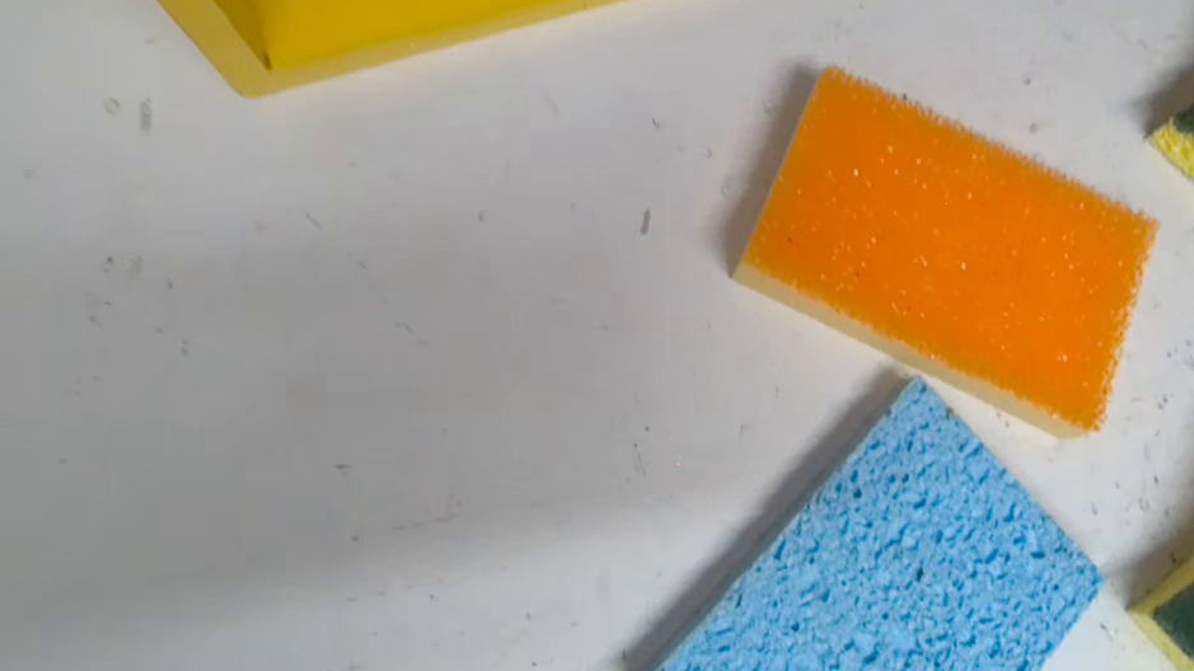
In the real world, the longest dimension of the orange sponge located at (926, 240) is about four inches.
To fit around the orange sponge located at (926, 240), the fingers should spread three inches.
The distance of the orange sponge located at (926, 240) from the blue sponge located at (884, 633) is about four inches.
